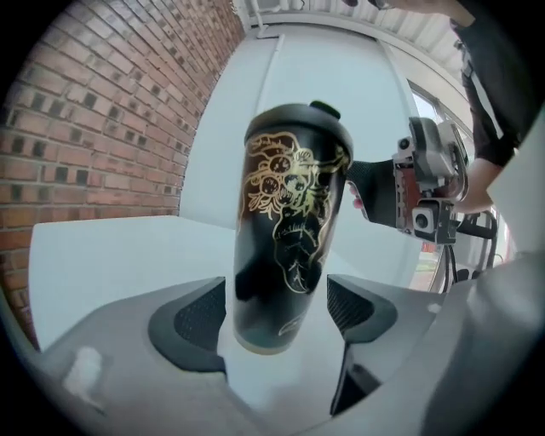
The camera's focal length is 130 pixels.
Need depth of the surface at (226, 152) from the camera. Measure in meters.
Somewhere near 0.604 m.

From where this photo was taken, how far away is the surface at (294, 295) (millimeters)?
80 mm from the camera.

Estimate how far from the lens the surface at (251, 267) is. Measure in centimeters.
Approximately 9.1 cm.

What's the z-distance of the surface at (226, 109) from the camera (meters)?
0.599 m or so.

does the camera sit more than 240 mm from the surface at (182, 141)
Yes.

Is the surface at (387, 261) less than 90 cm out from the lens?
Yes.

